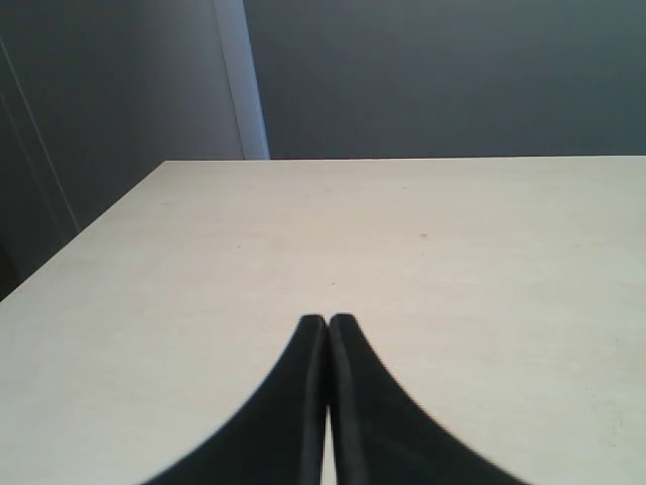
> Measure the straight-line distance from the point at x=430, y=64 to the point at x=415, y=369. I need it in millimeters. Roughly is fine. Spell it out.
Six hundred sixty-seven millimetres
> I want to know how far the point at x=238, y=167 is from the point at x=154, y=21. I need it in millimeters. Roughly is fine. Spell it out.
Four hundred ten millimetres
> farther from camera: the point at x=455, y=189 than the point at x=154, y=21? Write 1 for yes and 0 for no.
0
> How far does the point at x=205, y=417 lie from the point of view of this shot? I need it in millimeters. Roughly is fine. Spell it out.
Three hundred forty-seven millimetres
